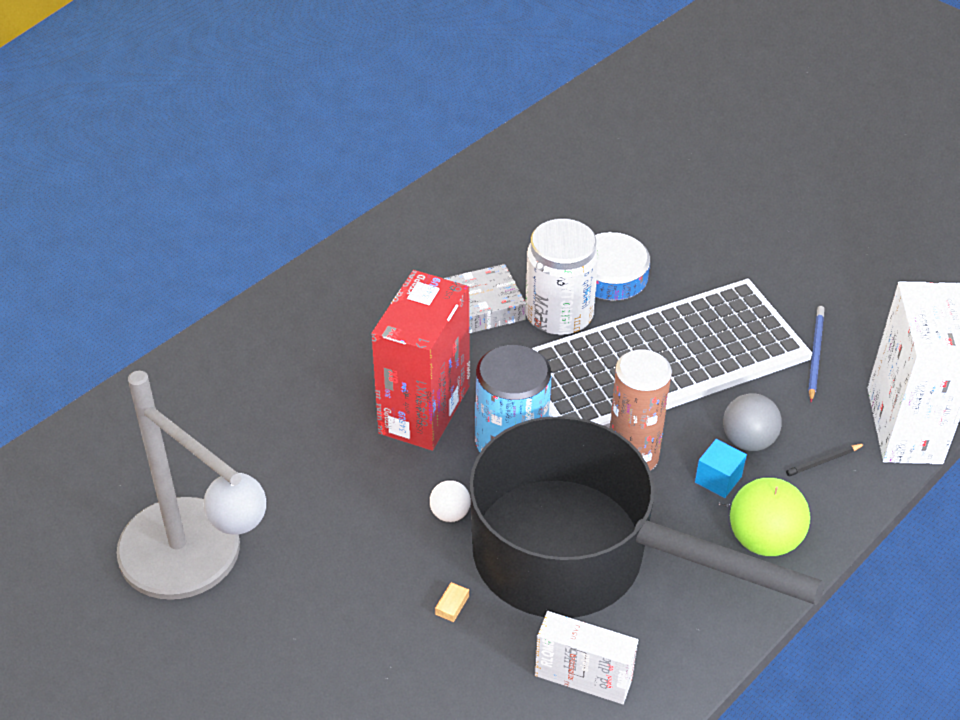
Input: How far are the surface at (106, 212) and the block near (720, 468) from each other in meters? Round it.
Output: 2.1 metres
Input: Could you estimate how far the can near (510, 390) is from the camera in meters? Round it.
Output: 1.4 metres
Input: Compute the norm of the vector from the ball near (752, 422) to the pencil near (816, 352). Measure in meters. Round it.
Output: 0.2 metres
Input: Looking at this photo, is the surface at (517, 104) farther from the camera than the ball near (752, 422)? Write 1 for yes and 0 for no.
Output: 1
Input: Is the surface at (524, 326) farther from the camera than the surface at (626, 402), or is it the other way around?
Output: the surface at (524, 326)
Input: Camera-to-surface at (106, 212) range in meters? Round it.
Output: 3.2 metres
Input: camera to the block near (720, 468) longer than camera to the surface at (939, 245)? Write 1 for yes and 0 for no.
Output: 0
